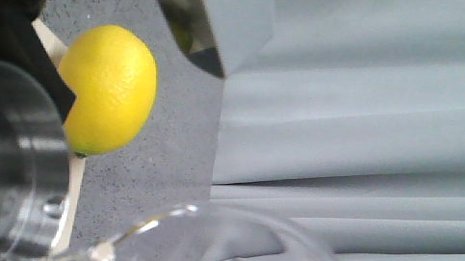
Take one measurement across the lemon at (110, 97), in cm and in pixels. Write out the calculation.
Physical span ≈ 7.6 cm
Endpoints: (102, 26), (117, 149)
Span in the image = √((117 − 102)² + (149 − 26)²) = 124 px
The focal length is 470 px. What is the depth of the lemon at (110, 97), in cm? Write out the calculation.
Depth = focal length × physical span / span in the image = 470 × 7.6 / 124 = 28.8 cm
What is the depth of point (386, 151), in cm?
62.3
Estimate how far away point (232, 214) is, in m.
0.12
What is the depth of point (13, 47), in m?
0.15
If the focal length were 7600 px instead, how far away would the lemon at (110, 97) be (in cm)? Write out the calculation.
Depth = focal length × physical span / span in the image = 7600 × 7.6 / 124 = 465.8 cm
